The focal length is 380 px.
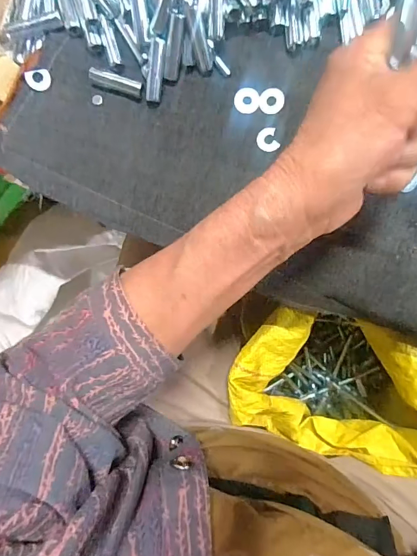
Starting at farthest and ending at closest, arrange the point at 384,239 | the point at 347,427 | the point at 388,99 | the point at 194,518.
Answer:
the point at 347,427
the point at 384,239
the point at 194,518
the point at 388,99

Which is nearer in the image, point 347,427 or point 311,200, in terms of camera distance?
point 311,200

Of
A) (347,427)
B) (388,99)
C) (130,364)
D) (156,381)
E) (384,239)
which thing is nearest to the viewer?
(388,99)

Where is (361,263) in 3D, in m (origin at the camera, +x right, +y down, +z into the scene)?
(0.115, -0.011, 0.287)

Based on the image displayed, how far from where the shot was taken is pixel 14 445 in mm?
196

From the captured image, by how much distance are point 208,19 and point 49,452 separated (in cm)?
30.1

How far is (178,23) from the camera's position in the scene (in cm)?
28.0

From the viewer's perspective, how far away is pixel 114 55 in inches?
11.90

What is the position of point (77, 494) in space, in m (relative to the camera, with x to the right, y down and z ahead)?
(-0.069, 0.115, 0.203)

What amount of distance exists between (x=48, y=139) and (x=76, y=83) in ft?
0.17

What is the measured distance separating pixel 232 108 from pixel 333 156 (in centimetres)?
14.4

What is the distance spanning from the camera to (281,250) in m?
0.22

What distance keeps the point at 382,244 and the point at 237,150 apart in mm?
132

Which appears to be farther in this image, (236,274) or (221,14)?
(221,14)

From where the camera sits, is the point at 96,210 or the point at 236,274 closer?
the point at 236,274

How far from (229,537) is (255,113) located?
28.9 cm

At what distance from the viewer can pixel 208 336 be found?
0.39 metres

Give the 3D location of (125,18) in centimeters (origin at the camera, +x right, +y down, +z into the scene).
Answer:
(-6.3, -19.9, 29.3)

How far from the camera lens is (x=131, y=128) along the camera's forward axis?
0.31m

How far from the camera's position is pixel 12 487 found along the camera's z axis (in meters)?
0.18

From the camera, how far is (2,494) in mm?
178

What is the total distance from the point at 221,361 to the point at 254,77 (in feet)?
0.86

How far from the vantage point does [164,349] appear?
9.39 inches
